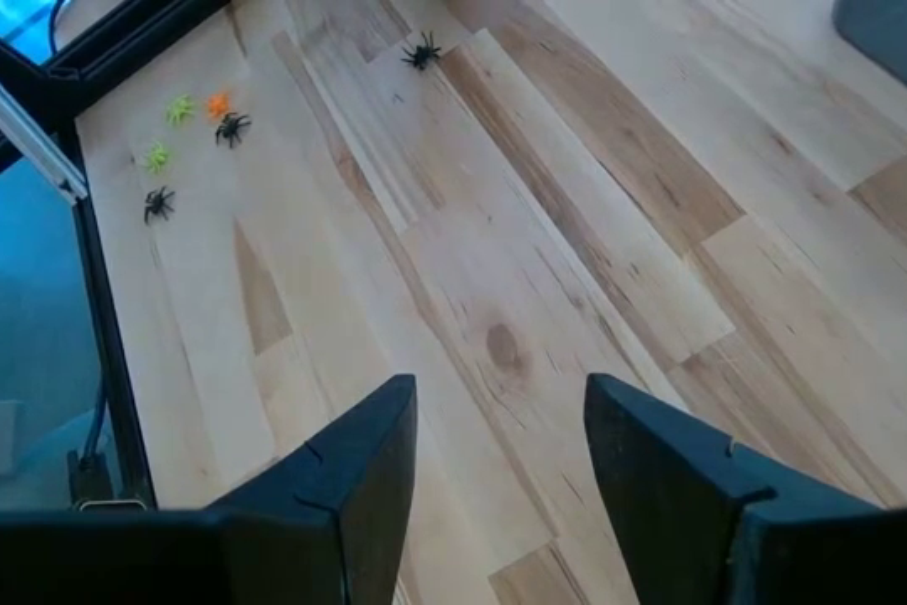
Projected onto the approach axis, the distance from the fingertips to the black spider seen at column 422, row 56 comes to 14.1 in.
The lateral correction needed for the black spider seen at column 422, row 56 is to the left.
